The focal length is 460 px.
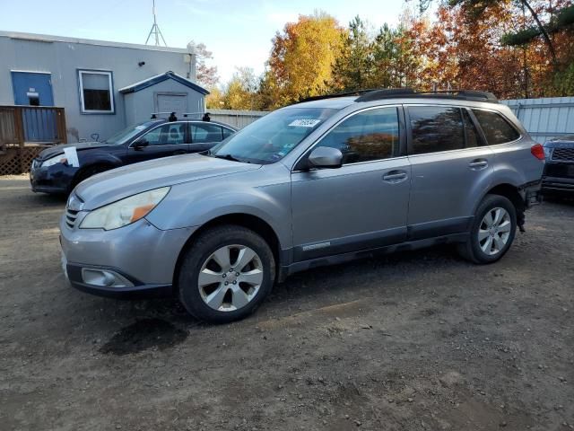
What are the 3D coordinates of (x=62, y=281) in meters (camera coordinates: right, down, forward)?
(-2.18, 0.64, 4.43)

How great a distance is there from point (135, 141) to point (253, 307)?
5.82 metres

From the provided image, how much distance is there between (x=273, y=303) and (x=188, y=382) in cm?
127

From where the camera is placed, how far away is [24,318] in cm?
365

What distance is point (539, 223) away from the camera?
6.89 metres

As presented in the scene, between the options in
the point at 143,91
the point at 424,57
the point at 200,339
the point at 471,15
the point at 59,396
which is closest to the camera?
the point at 59,396

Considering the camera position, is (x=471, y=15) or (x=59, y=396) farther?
(x=471, y=15)

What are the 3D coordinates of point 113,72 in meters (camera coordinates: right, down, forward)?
(-5.60, -4.62, 14.73)

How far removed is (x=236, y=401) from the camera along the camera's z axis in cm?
259

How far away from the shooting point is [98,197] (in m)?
3.35

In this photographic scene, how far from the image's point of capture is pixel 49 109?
13.1 meters

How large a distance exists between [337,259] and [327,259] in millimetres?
101

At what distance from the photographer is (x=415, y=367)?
115 inches

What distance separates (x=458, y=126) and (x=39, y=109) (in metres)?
12.3

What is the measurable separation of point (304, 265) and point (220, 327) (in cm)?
85

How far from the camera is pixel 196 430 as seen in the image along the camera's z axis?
236cm

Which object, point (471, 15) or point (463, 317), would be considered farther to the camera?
point (471, 15)

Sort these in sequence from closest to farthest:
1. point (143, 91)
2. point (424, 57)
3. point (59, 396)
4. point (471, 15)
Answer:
point (59, 396) < point (143, 91) < point (471, 15) < point (424, 57)

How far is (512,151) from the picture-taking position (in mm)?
4832

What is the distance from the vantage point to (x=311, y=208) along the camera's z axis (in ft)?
12.1

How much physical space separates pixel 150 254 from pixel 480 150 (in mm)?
3393

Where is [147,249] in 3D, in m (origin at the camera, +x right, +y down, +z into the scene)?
(-0.95, 0.23, 3.10)

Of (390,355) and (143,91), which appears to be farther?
(143,91)
